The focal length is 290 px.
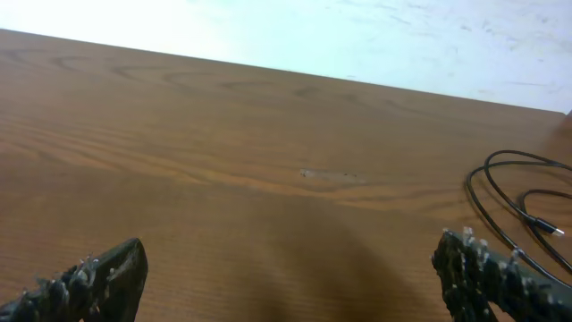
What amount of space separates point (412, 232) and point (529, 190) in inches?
8.34

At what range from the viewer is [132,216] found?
28.5 centimetres

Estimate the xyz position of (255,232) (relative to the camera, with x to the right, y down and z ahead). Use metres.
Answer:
(-0.028, 0.072, 0.288)

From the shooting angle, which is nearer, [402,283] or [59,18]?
[402,283]

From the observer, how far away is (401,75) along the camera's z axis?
587mm

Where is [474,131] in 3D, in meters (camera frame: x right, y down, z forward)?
(0.331, -0.050, 0.499)

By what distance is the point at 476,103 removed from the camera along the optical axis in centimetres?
59.1

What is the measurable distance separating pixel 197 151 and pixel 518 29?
59.8cm

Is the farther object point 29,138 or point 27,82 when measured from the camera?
point 27,82

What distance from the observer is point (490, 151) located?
1.492 feet

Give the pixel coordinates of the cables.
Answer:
[469, 182]

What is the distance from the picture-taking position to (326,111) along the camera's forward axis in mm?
490

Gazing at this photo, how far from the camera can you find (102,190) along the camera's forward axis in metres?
0.30

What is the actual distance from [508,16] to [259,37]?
44.8cm

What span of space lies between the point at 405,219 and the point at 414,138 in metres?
0.18

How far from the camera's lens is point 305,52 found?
57.7cm

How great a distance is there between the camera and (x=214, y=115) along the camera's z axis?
17.34 inches

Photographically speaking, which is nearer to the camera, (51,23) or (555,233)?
(555,233)
